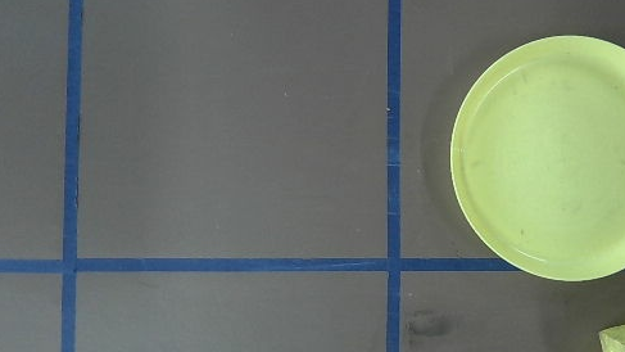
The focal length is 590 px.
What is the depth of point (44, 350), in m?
0.44
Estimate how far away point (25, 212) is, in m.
0.44
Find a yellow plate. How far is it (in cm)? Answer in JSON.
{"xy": [571, 140], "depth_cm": 46.2}
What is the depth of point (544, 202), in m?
0.46
